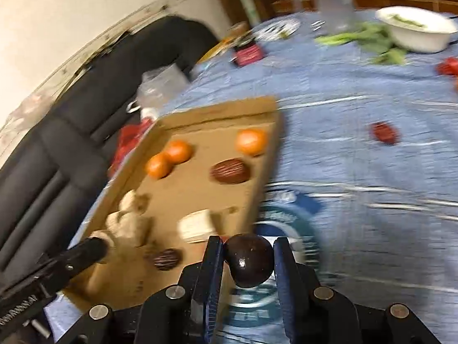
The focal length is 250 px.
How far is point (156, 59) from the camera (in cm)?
110.8
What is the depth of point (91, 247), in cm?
17.2
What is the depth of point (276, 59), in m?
0.442
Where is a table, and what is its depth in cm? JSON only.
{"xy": [435, 256], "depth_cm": 14.8}
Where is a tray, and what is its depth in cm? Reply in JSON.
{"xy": [266, 157], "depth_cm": 25.1}
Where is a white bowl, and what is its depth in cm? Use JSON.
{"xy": [417, 28], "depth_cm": 26.9}
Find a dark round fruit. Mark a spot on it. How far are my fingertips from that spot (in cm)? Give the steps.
Where the fingertips would meet: at (246, 247), depth ≈ 12.9 cm
Dark round fruit: at (249, 259), depth ≈ 11.1 cm
Ahead = object depth - fingertip depth = 11.1 - 12.9 = -1.8 cm
Right of the fingertips ≈ 0.1 cm
Down from the fingertips ≈ 0.1 cm
Total distance = sqrt(ahead^2 + right^2 + down^2) = sqrt((-1.8)^2 + 0.1^2 + 0.1^2) = 1.8 cm
